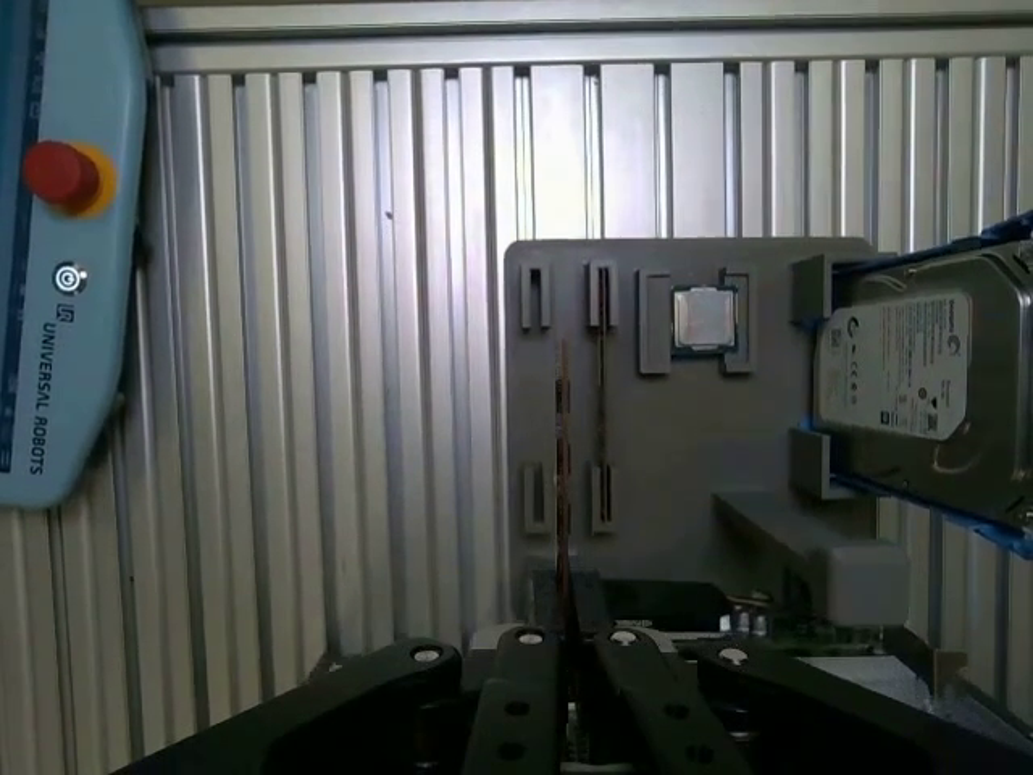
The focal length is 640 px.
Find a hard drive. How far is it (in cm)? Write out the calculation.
Location: (924, 343)
Opposite edges: (923, 262), (923, 501)
Size in pixels = 501 - 262 = 239 px
Physical size ~ 9.9 cm
Distance = focal length * physical size / size in pixels = 640 * 9.9 / 239 = 26.5 cm
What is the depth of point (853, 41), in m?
0.352
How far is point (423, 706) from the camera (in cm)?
10.2
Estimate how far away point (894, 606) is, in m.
0.225
